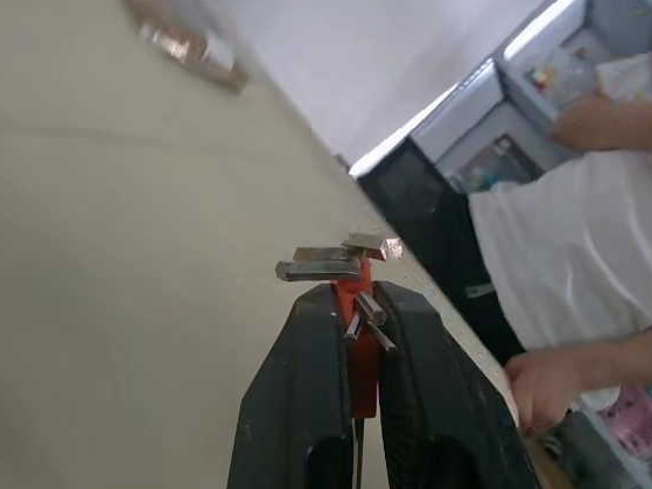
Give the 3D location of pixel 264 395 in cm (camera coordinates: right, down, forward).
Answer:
(-0.9, 2.2, 6.6)

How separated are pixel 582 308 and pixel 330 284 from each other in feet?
2.32

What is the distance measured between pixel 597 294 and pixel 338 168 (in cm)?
43.2

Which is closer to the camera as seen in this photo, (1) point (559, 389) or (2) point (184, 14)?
(2) point (184, 14)

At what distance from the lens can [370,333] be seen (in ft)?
0.28

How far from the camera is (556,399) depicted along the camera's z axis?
1.991 feet

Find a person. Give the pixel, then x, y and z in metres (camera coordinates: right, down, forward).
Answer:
[593,246], at (0.395, 0.004, 0.692)

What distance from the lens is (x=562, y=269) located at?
27.78 inches

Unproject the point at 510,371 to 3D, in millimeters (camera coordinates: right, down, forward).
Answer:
(268, 186, 671)

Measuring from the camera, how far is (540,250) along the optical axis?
28.63 inches

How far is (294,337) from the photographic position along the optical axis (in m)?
0.07

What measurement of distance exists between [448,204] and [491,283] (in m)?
0.17

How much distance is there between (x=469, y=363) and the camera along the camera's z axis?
0.07 meters

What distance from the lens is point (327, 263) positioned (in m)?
0.10

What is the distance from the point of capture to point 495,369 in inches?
25.43

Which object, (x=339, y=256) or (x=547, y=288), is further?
(x=547, y=288)

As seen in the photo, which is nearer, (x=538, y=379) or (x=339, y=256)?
(x=339, y=256)

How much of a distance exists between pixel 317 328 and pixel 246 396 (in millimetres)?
16
